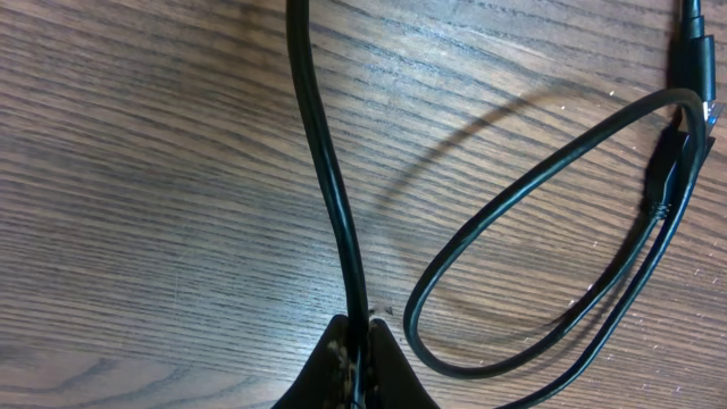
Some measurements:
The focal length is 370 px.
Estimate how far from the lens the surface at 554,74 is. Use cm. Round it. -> About 13 centimeters from the camera.
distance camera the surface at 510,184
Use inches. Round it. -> The camera is 6 inches from the surface at 510,184.
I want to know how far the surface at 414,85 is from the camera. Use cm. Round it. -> About 13 centimeters from the camera.
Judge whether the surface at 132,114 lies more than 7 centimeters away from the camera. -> Yes
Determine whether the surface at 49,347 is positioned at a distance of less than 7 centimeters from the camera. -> No
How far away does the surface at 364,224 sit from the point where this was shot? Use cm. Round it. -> The depth is 15 centimeters.
